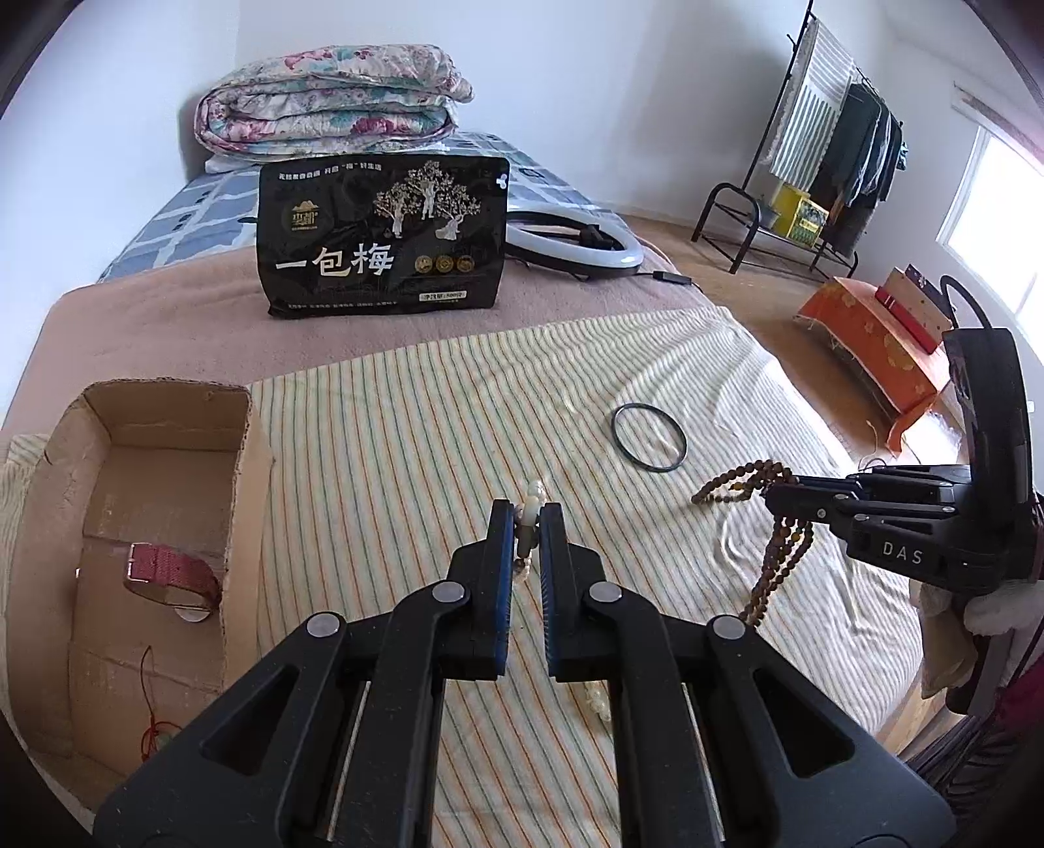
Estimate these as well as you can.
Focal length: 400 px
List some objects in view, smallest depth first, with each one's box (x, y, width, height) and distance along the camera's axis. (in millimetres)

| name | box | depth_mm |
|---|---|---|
| black snack bag | [257, 153, 252, 165] | 324 |
| white ring light | [506, 203, 139, 72] | 480 |
| yellow box | [772, 184, 57, 63] | 1583 |

